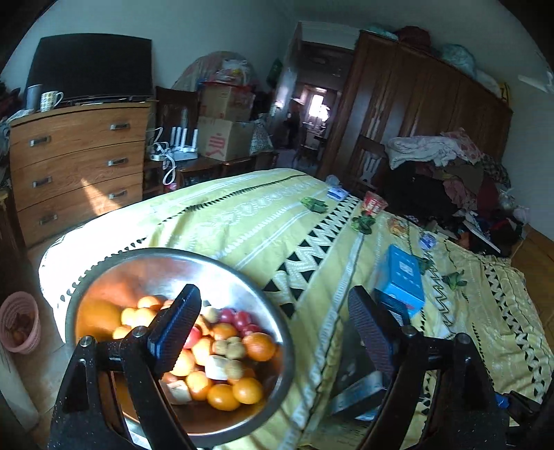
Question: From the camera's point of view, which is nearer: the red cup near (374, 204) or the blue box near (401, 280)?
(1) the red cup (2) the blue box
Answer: (2) the blue box

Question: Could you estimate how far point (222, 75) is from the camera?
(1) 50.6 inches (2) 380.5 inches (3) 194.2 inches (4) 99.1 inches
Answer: (1) 50.6 inches

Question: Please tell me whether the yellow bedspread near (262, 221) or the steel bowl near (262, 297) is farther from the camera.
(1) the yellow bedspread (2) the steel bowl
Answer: (1) the yellow bedspread

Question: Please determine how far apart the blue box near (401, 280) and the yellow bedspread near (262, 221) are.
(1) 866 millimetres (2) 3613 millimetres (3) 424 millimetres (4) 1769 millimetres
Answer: (3) 424 millimetres

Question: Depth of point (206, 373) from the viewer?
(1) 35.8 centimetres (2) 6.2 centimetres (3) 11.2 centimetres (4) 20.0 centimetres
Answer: (4) 20.0 centimetres

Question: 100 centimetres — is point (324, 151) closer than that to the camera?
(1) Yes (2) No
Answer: (2) No

